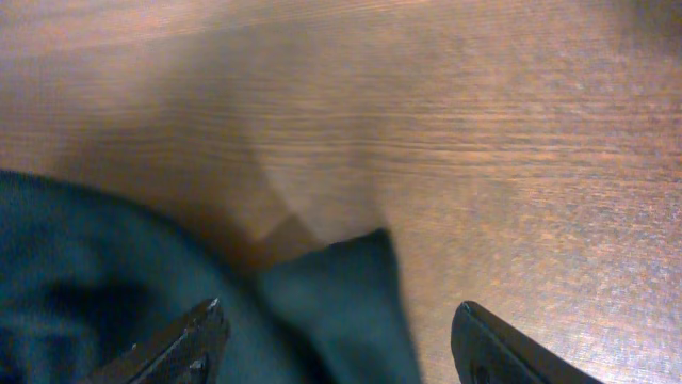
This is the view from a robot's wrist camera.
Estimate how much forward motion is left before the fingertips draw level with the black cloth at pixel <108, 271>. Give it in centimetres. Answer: 10.5 cm.
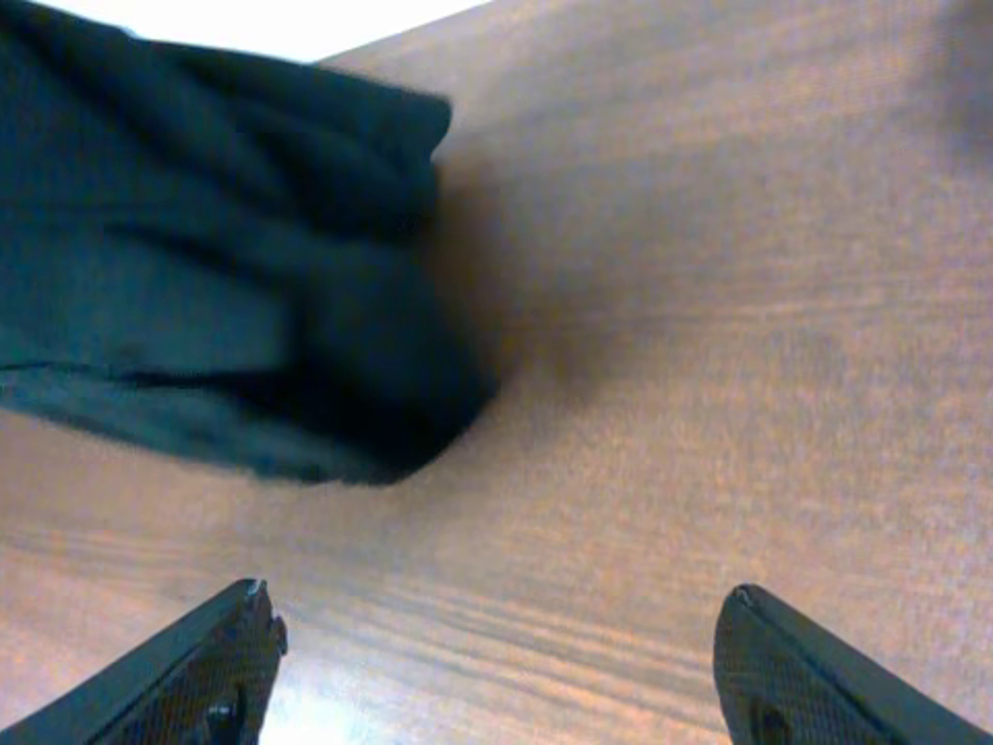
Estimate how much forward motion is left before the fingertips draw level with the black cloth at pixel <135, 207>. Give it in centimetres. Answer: 13.5 cm.
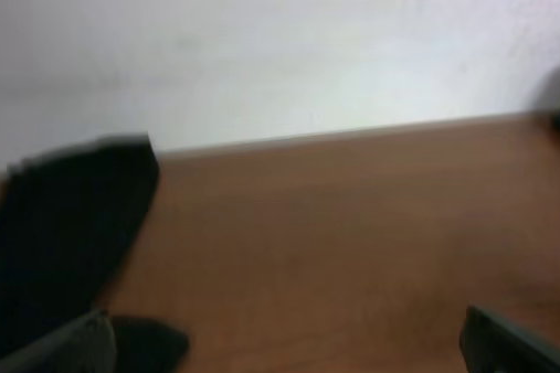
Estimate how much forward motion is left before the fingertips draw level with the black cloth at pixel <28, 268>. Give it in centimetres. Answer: 24.5 cm.
